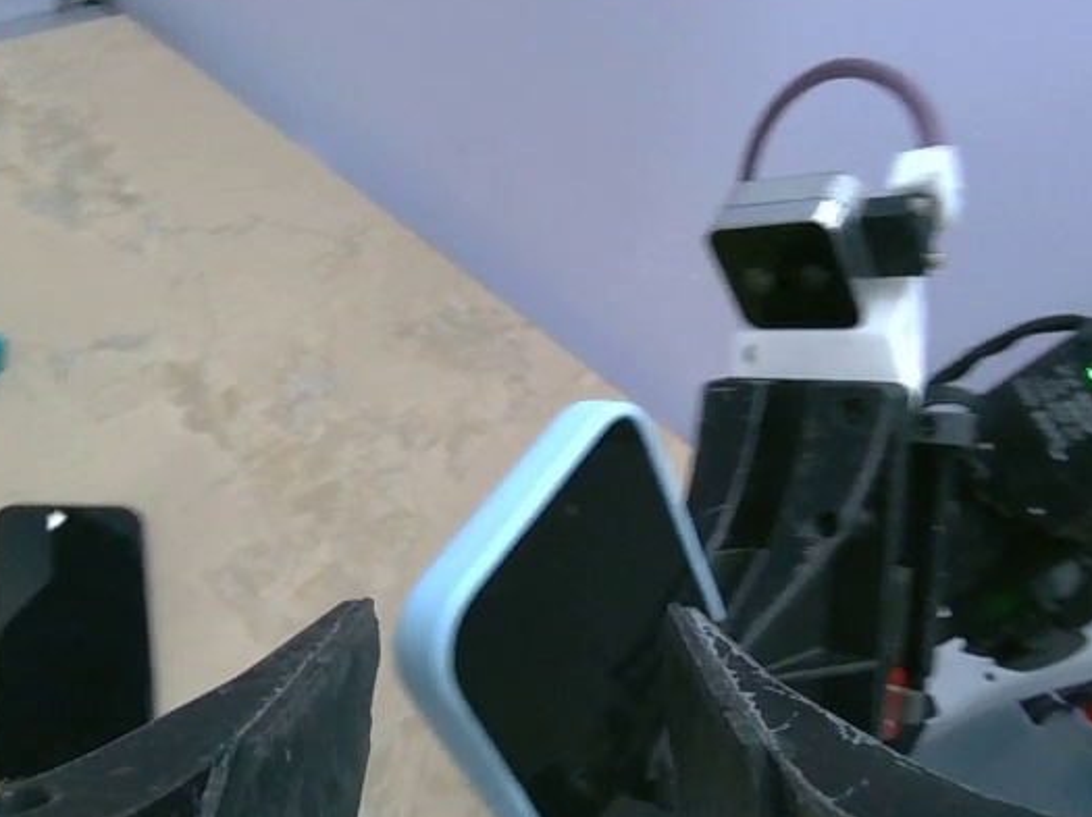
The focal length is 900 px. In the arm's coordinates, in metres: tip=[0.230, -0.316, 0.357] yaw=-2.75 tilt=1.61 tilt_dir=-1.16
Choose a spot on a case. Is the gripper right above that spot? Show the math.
Case: at (556, 614)
Where the gripper would land: (513, 629)
Error right in the image ≈ 0.010 m
Error up in the image ≈ 0.009 m
Image right, in the arm's axes = (cos(yaw), sin(yaw)) = (cos(-2.75), sin(-2.75)) = (-0.924, -0.382)
Image up, in the arm's axes = (-sin(yaw), cos(yaw)) = (0.382, -0.924)
Move = error right * image right + error up * image up = 0.010 * (-0.924, -0.382) + 0.009 * (0.382, -0.924) = (-0.006, -0.012) m
Goal = tip + move = (0.230, -0.316) + (-0.006, -0.012) = (0.224, -0.328) m
Length of the move = sqrt((-0.006)^2 + (-0.012)^2) = 0.013 m
Lined up (within 0.02 m)? 0.013 < 0.02, so yes
